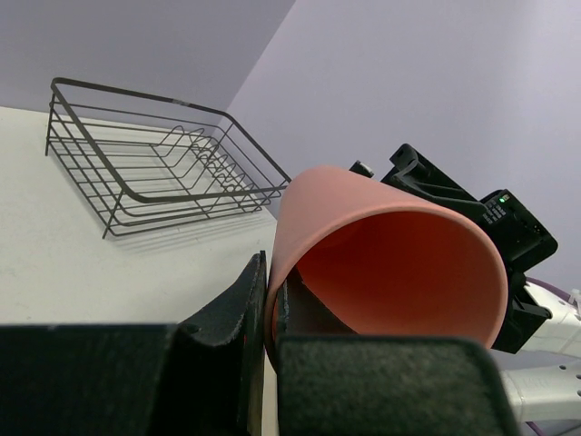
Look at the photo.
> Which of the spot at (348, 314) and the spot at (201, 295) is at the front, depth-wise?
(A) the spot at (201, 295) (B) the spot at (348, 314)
(B) the spot at (348, 314)
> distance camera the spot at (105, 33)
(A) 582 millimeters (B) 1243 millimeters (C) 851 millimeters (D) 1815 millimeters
(A) 582 millimeters
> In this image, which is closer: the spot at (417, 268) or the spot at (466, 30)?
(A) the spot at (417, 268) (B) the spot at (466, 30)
(A) the spot at (417, 268)
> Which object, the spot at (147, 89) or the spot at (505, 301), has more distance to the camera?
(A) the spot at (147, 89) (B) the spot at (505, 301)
(A) the spot at (147, 89)
